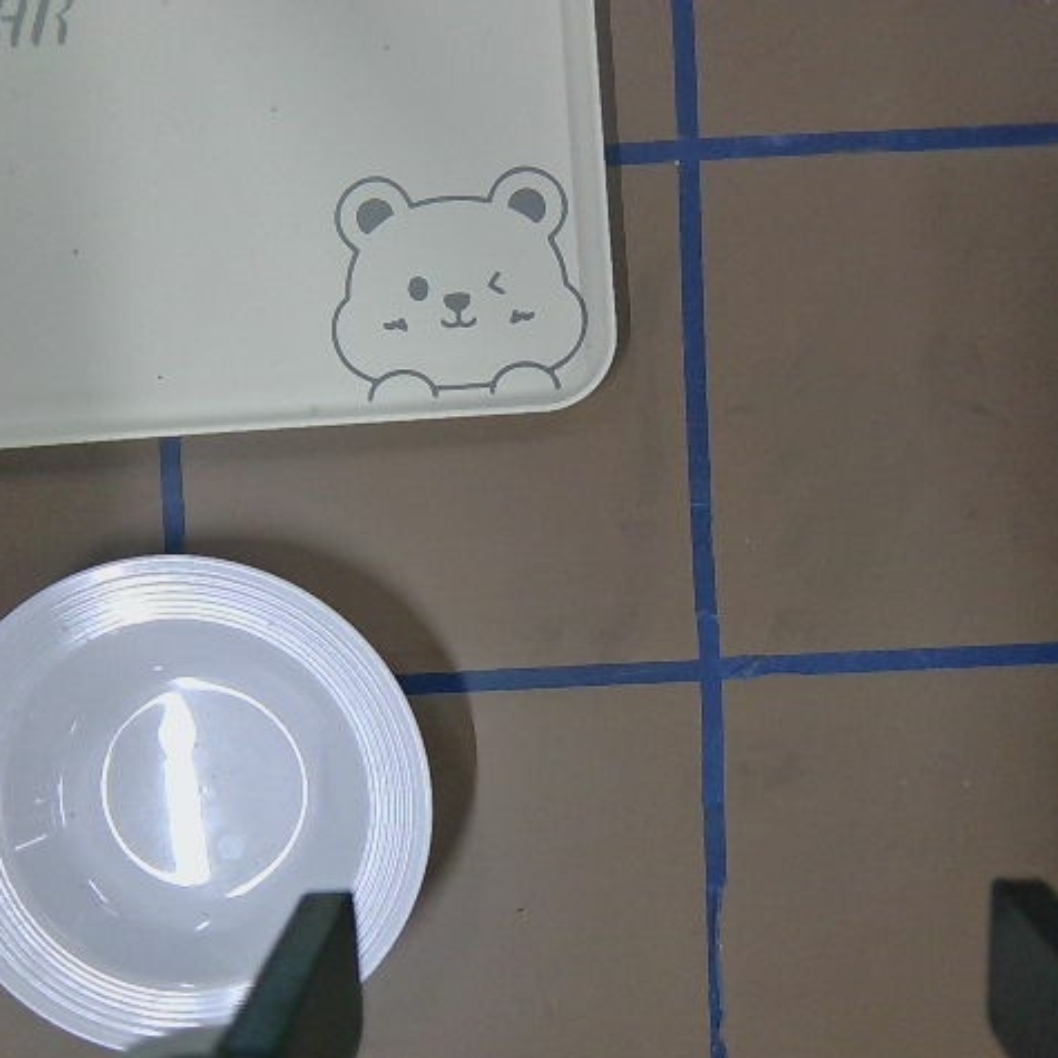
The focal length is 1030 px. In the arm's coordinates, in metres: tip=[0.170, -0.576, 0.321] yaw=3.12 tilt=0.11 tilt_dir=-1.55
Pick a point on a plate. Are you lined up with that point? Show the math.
Plate: at (172, 751)
Spot straight below the gripper: (624, 673)
Gap right in the image ≈ -0.209 m
Gap up in the image ≈ -0.031 m
Image right, in the arm's axes = (cos(yaw), sin(yaw)) = (cos(3.12), sin(3.12)) = (-1.000, 0.022)
Image up, in the arm's axes = (-sin(yaw), cos(yaw)) = (-0.022, -1.000)
Move = gap right × image right + gap up × image up = -0.209 × (-1.000, 0.022) + (-0.031) × (-0.022, -1.000) = (0.210, 0.026) m
Target = tip + move = (0.170, -0.576) + (0.210, 0.026) = (0.380, -0.550) m
Distance to move = √(0.210² + 0.026²) = 0.212 m
Lined up (within 0.02 m)? 0.212 ≥ 0.02, so no
